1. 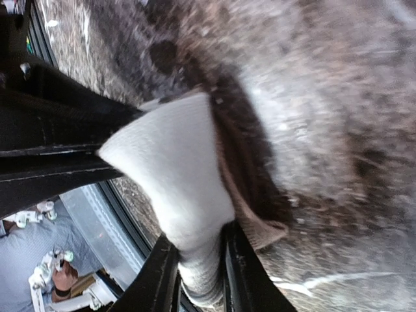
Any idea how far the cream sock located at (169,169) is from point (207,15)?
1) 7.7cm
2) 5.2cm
2) 5.2cm
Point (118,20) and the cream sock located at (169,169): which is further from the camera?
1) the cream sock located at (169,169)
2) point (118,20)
2) point (118,20)
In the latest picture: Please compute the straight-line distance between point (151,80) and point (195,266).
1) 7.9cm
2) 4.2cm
1) 7.9cm
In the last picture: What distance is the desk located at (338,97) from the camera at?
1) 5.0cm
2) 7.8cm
1) 5.0cm
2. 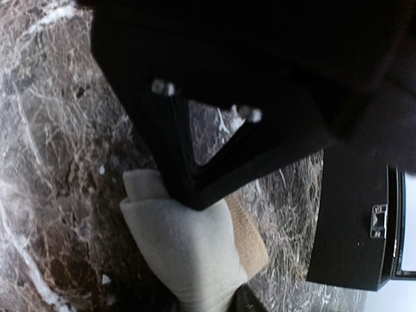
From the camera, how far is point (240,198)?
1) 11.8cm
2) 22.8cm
1) 11.8cm
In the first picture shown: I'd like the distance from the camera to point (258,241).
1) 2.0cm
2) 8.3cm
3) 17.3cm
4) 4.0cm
2) 8.3cm
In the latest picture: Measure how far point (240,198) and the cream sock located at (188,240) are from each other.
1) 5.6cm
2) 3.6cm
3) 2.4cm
1) 5.6cm
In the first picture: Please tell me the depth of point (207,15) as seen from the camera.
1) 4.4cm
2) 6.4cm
2) 6.4cm
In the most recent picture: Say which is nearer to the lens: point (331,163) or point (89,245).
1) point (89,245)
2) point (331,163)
1) point (89,245)
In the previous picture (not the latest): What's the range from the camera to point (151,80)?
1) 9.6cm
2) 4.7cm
1) 9.6cm
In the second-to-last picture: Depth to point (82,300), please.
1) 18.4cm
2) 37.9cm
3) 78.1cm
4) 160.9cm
3) 78.1cm
